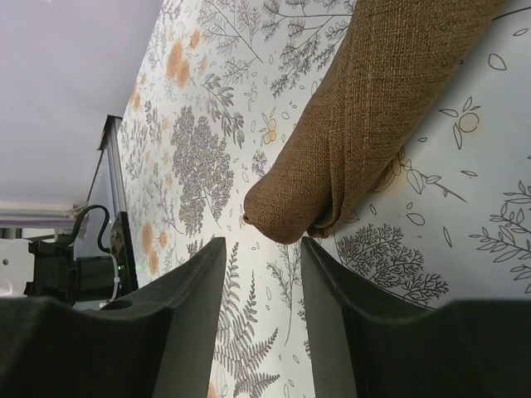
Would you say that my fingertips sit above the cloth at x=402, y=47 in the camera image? No.
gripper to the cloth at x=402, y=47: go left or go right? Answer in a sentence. The lateral correction needed for the cloth at x=402, y=47 is to the right.
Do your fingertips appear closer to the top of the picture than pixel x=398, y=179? No.
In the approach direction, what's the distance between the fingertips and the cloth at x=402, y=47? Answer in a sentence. The fingertips would come level with the cloth at x=402, y=47 after a forward move of 35 millimetres.
